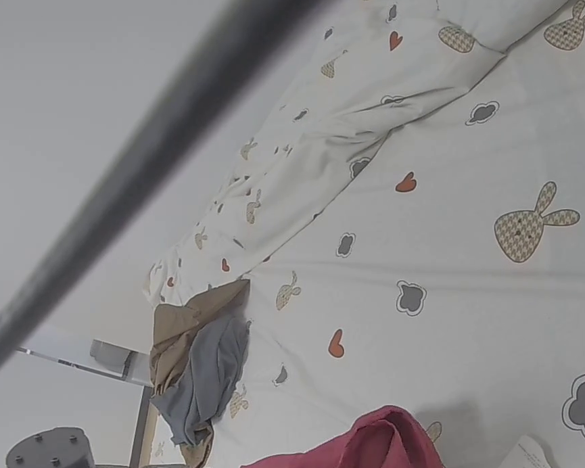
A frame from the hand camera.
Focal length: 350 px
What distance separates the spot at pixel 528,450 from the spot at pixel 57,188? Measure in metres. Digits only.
1.593

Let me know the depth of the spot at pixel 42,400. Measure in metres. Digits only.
2.530

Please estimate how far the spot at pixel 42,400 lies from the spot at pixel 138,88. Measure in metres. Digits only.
3.088

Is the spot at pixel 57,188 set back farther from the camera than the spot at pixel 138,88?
Yes

